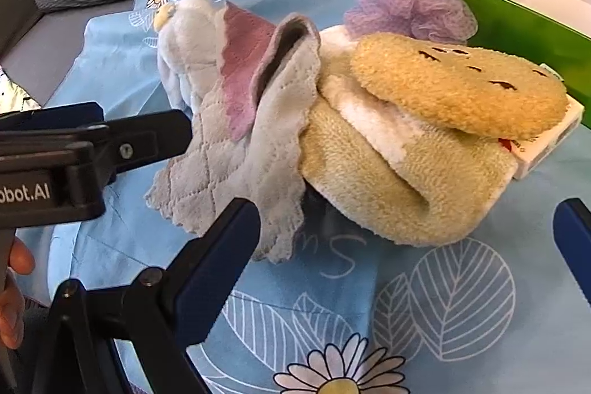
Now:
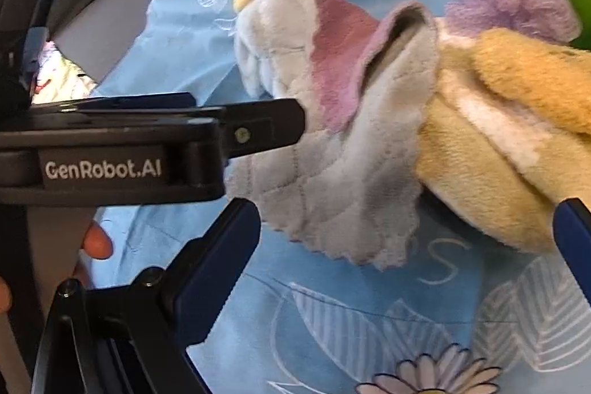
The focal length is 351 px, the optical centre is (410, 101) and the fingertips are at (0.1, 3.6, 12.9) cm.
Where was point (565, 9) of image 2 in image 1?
[457, 9]
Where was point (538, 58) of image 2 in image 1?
[403, 59]
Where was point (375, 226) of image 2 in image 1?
[269, 224]
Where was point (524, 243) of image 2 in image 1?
[394, 235]
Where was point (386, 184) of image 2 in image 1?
[275, 185]
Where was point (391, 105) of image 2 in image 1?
[277, 112]
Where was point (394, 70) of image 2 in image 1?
[281, 79]
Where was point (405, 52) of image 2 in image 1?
[291, 62]
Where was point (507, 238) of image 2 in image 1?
[379, 230]
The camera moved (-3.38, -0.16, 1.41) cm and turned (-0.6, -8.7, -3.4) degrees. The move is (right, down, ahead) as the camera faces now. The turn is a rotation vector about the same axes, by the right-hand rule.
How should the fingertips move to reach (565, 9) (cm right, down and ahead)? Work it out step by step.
In image 1: (457, 9)
Lens distortion: too large to triangulate
Estimated depth ≈ 22.3 cm
Right of the camera ≈ 10.8 cm
Down from the camera ≈ -6.5 cm
From the fingertips = (right, down, depth) - fingertips = (10.8, -6.5, 22.3) - (0.1, 3.6, 12.9) = (10.7, -10.1, 9.4) cm
Between the fingers? no
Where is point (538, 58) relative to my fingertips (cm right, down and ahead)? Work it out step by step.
In image 1: (403, 59)
Lens distortion: too large to triangulate
Estimated depth ≈ 14.5 cm
Right of the camera ≈ 5.5 cm
Down from the camera ≈ -1.9 cm
From the fingertips = (right, down, depth) - fingertips = (5.5, -1.9, 14.5) - (0.1, 3.6, 12.9) = (5.4, -5.5, 1.6) cm
Between the fingers? no
